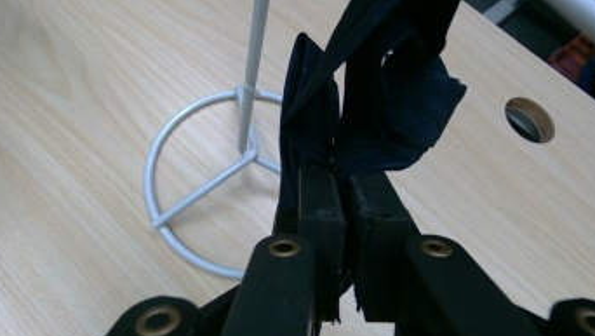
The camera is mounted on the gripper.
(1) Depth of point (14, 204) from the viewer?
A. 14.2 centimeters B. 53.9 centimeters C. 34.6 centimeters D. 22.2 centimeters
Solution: D
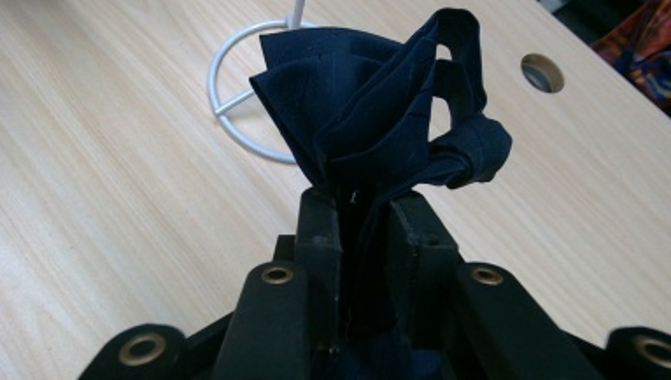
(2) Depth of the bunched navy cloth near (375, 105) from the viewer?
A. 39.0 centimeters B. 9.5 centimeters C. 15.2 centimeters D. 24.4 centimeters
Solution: B
